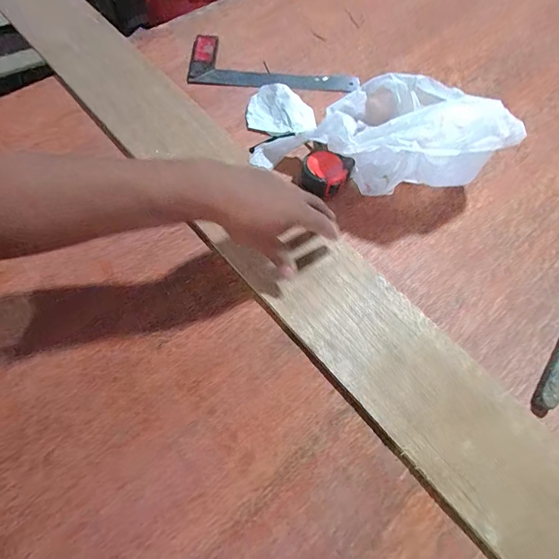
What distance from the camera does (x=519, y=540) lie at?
35.0cm

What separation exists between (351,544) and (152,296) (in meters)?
0.34

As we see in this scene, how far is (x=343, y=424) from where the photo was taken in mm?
395

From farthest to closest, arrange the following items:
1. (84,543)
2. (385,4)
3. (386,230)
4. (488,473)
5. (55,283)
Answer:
1. (385,4)
2. (386,230)
3. (55,283)
4. (488,473)
5. (84,543)

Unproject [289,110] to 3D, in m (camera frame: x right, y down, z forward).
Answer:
(0.016, -0.272, 0.578)

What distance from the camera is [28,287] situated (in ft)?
1.48

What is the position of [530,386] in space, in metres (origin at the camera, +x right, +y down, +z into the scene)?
(0.297, 0.127, 0.425)

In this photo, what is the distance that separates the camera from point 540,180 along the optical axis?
1.890ft

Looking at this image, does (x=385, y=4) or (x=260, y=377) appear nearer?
(x=260, y=377)

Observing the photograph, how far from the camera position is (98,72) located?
66.4 centimetres

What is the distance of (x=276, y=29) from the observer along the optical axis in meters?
0.72

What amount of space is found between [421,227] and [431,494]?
336mm

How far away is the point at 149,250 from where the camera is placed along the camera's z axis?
0.48 meters

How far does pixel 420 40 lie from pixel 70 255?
766 millimetres

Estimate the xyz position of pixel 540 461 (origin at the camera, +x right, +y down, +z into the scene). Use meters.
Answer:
(0.274, 0.191, 0.377)

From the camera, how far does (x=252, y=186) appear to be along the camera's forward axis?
36.4cm

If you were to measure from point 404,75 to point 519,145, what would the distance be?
0.24 m

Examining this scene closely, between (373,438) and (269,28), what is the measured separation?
762mm

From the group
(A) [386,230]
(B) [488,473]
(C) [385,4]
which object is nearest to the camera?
(B) [488,473]

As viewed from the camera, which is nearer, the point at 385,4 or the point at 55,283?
the point at 55,283

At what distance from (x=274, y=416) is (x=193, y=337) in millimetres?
132

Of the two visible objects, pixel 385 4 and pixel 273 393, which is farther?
pixel 385 4

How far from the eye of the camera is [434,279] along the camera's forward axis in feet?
1.59
